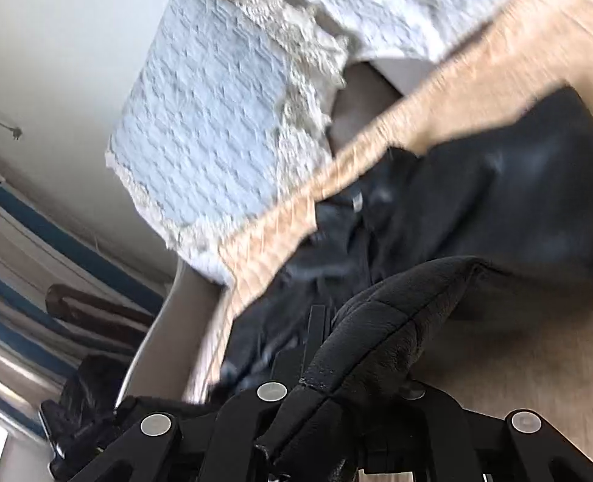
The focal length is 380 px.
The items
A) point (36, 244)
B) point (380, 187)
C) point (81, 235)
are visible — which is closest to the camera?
point (380, 187)

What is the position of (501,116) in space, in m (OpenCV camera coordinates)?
(0.244, -0.148, 0.382)

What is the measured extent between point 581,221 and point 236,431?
0.259 meters

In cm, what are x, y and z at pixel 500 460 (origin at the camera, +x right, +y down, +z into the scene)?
(4.2, 4.8, 6.1)

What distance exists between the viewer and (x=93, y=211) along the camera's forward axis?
1.535 m

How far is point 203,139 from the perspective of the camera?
0.754m

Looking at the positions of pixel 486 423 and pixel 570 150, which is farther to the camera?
pixel 570 150

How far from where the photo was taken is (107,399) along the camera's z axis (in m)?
1.050

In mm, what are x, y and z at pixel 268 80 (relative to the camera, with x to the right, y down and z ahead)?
(-54, -278, 612)

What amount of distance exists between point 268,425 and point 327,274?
45.6 centimetres

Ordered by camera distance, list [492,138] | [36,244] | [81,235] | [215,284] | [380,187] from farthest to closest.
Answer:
1. [81,235]
2. [36,244]
3. [215,284]
4. [380,187]
5. [492,138]

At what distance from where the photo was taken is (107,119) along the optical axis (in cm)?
111.5

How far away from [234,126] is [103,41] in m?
0.590

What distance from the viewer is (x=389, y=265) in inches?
16.77

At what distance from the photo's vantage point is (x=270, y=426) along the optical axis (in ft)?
0.236

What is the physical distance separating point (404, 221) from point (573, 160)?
0.724 ft

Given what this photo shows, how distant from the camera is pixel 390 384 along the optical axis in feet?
0.264

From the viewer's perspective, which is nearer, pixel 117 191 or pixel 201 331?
pixel 201 331

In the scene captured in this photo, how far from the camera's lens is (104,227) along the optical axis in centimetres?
161.2

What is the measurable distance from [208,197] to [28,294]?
1083mm

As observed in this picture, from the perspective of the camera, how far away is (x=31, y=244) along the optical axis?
1387mm

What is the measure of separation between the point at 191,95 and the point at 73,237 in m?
1.196

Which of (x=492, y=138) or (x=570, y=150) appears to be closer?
(x=570, y=150)
